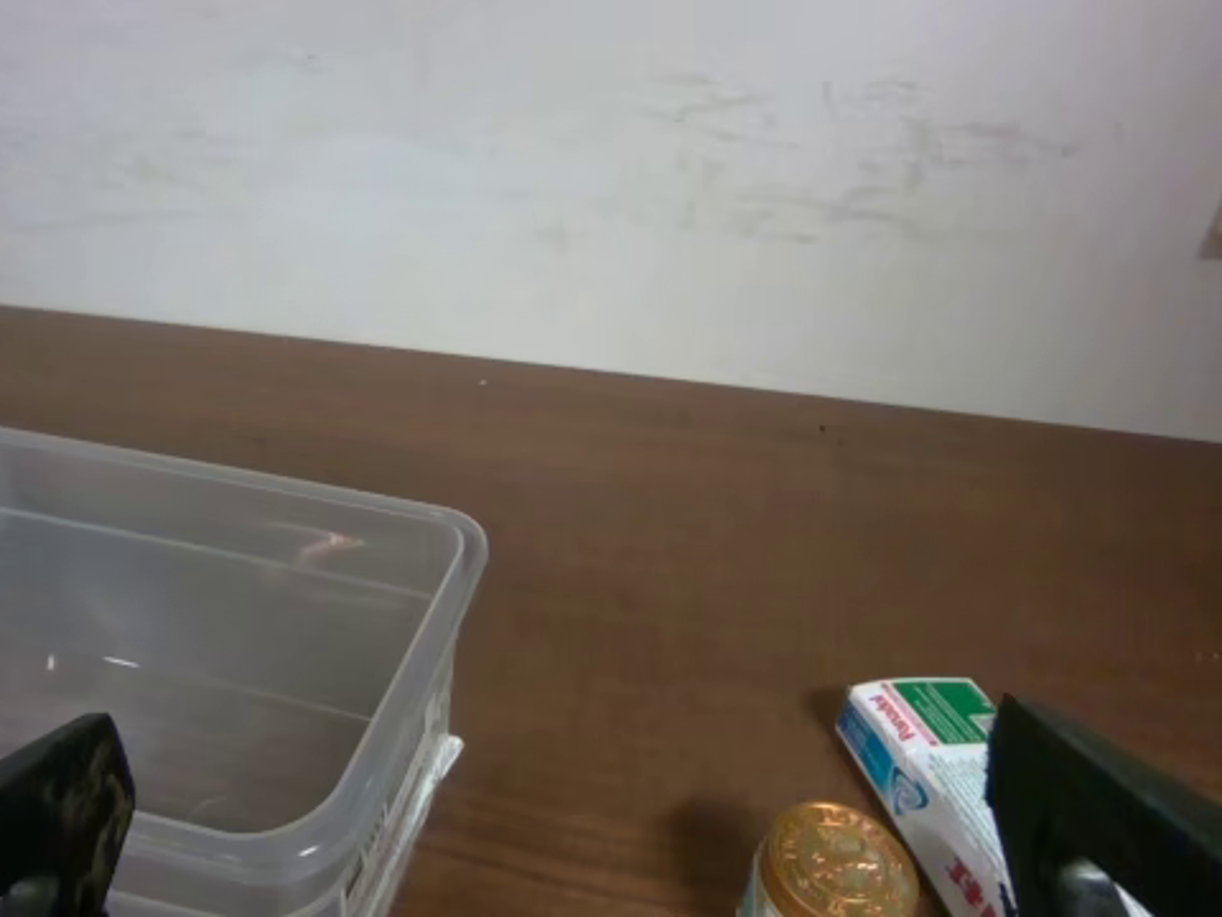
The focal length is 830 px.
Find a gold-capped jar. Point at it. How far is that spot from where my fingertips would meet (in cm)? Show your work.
Where the fingertips would meet: pixel (522, 759), depth ≈ 9.5 cm
Gold-capped jar: pixel (833, 869), depth ≈ 22.0 cm
Ahead = object depth - fingertip depth = 22.0 - 9.5 = 12.5 cm
Right of the fingertips ≈ 8.3 cm
Down from the fingertips ≈ 7.6 cm
Total distance = sqrt(ahead^2 + right^2 + down^2) = sqrt(12.5^2 + 8.3^2 + 7.6^2) = 16.8 cm
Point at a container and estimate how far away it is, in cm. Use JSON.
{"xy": [64, 576], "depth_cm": 32.0}
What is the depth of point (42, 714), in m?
0.310
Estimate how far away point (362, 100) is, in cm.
56.8
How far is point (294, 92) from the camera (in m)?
0.572
